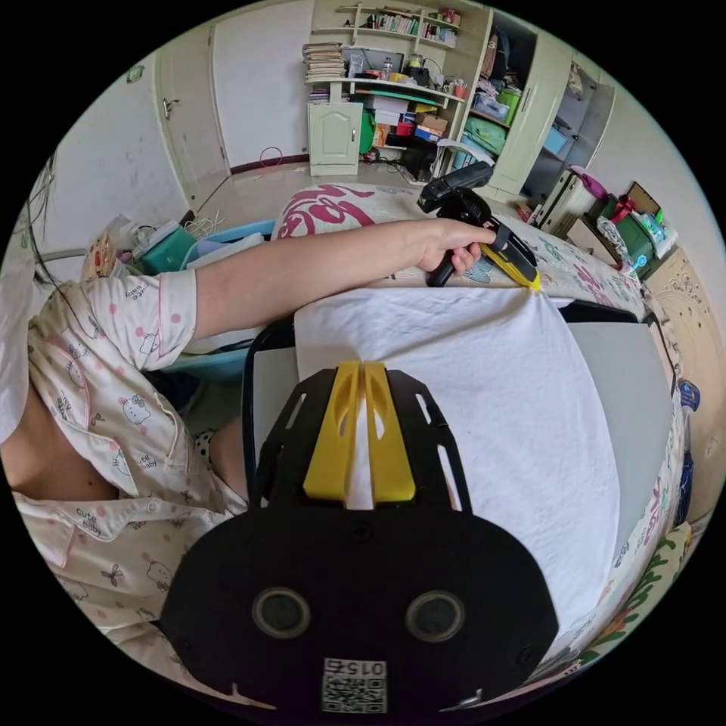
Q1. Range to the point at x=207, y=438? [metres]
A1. Roughly 0.459 metres.

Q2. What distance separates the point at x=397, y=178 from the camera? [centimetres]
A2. Roughly 175.0 centimetres.

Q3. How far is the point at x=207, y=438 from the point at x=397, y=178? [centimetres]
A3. Roughly 270.8 centimetres.

